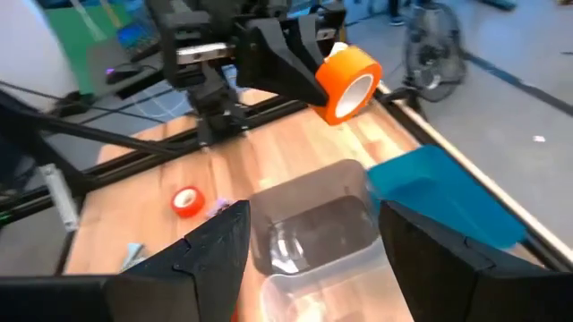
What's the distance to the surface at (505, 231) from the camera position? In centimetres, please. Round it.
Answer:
37 cm
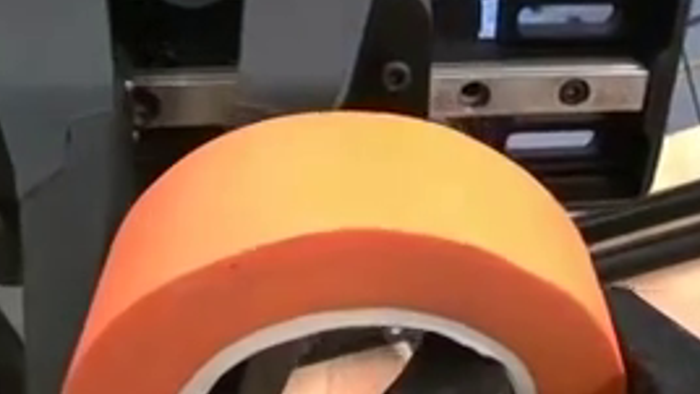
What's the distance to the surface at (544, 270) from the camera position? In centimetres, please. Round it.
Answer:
8 cm
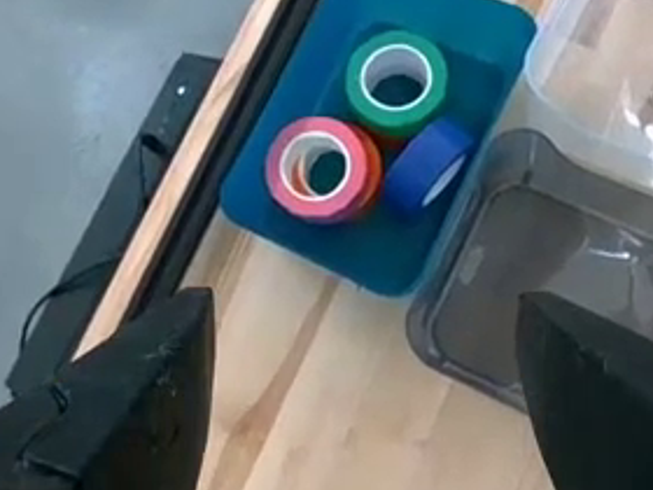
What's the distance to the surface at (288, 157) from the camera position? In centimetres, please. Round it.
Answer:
45 cm
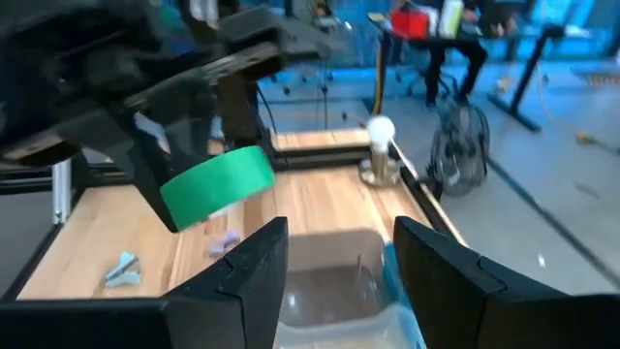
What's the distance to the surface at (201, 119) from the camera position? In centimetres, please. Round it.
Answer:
19 cm
